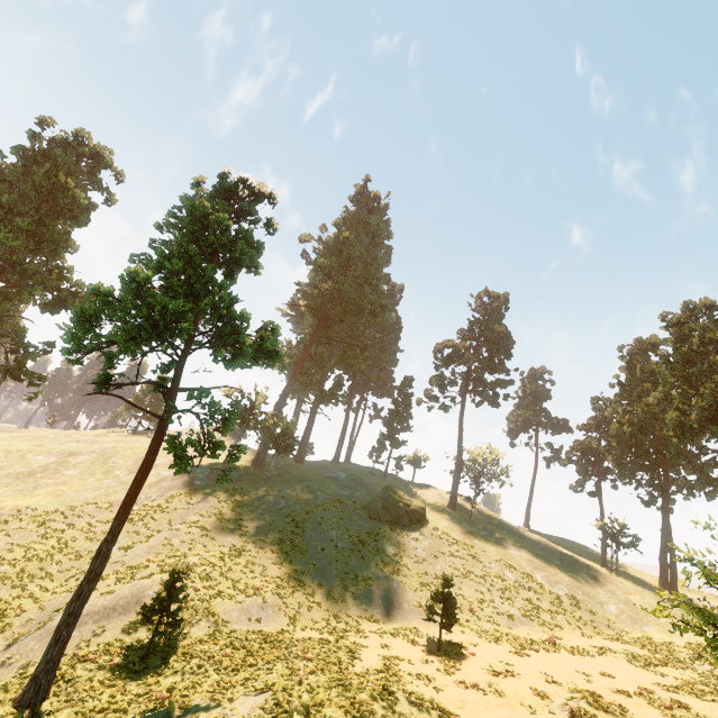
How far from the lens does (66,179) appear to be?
97.6 ft

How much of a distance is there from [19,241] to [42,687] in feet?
86.2

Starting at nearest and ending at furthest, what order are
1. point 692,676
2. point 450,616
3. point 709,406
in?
point 450,616 < point 692,676 < point 709,406

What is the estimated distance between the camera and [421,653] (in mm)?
18482

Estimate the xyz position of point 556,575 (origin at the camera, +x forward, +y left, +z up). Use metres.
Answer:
(32.56, -17.92, -19.64)

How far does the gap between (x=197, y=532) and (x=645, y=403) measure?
4457cm

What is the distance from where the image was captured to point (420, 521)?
35.9 metres

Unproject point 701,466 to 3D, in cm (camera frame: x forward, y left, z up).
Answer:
(3987, -3799, -1195)

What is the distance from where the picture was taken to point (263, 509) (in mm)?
32314

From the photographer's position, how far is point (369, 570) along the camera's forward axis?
26.4 metres

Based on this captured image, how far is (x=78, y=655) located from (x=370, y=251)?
5086cm

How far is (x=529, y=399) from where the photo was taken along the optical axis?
70.1 meters

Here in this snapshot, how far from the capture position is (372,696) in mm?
11173

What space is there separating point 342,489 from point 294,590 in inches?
714

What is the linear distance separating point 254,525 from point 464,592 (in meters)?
17.3

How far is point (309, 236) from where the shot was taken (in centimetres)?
5439

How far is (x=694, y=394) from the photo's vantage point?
3516cm

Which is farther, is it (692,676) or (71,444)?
(71,444)

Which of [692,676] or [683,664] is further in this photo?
[683,664]

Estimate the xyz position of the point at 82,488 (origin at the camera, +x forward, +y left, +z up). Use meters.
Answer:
(34.36, 26.44, -12.36)

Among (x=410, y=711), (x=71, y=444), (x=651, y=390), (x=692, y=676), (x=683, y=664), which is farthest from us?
(x=71, y=444)

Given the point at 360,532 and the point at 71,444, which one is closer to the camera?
the point at 360,532

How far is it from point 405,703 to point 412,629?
11.6 metres
